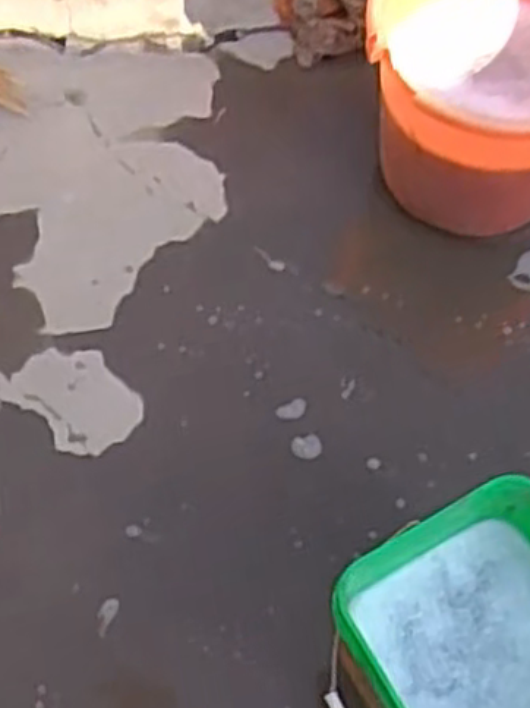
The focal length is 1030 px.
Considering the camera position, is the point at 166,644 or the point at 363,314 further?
the point at 363,314

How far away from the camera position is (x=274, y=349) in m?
1.38

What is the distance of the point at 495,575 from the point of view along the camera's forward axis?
1.08 metres

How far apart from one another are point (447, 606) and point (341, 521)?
9.40 inches

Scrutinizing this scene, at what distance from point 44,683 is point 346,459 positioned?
0.46 meters

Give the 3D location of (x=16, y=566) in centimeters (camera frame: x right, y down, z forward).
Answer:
(-30.6, 26.2, 125.3)

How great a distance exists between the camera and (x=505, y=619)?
106.6cm

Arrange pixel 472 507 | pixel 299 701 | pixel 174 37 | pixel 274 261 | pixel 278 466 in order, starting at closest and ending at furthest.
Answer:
1. pixel 472 507
2. pixel 299 701
3. pixel 278 466
4. pixel 274 261
5. pixel 174 37

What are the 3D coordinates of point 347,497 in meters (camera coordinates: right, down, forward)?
(0.104, 0.181, 1.293)

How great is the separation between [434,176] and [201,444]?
18.63 inches

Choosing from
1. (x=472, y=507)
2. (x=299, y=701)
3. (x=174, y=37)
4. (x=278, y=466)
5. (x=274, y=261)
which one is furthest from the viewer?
(x=174, y=37)

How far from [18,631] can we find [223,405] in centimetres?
38.1

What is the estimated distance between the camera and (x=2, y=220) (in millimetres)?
1493

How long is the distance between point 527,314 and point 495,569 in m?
0.44

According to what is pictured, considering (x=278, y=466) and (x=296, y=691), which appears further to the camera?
(x=278, y=466)

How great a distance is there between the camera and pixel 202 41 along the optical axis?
1.59 meters

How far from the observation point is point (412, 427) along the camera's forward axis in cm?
133.4

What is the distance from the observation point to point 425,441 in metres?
1.32

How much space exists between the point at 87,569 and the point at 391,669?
413 mm

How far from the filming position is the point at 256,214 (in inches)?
58.22

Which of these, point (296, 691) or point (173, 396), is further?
point (173, 396)

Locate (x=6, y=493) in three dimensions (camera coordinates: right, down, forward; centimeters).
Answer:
(-32.9, 17.8, 129.6)

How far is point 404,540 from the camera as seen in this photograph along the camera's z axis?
1.03 meters
